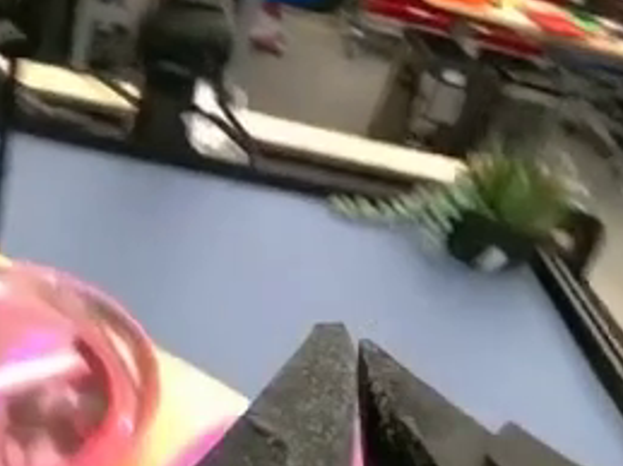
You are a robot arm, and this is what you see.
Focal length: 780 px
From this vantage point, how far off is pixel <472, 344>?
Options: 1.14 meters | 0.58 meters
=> 0.58 meters
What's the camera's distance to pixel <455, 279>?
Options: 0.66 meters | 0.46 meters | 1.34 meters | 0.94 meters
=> 0.66 meters
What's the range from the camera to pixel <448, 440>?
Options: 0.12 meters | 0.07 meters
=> 0.07 meters
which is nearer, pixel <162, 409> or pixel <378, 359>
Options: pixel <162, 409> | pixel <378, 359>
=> pixel <378, 359>
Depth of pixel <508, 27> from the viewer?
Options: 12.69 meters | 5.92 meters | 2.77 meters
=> 2.77 meters
